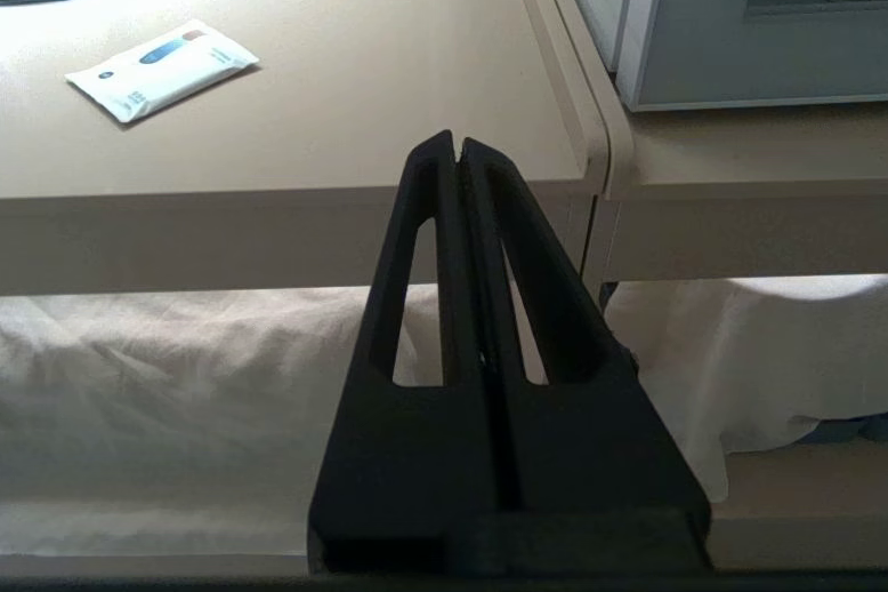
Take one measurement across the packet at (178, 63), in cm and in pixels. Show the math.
Real size ≈ 12.0 cm
Endpoints: (94, 100), (232, 40)
Apparent size = √((232 - 94)² + (100 - 40)²) = 150 px
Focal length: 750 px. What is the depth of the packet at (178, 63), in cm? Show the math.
Depth = focal length × real size / apparent size = 750 × 12.0 / 150 = 60.0 cm
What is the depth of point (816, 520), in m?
0.817
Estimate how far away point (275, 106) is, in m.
0.557
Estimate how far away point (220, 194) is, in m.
0.485
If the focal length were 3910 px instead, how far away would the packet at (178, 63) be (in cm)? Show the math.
Depth = focal length × real size / apparent size = 3910 × 12.0 / 150 = 312.8 cm
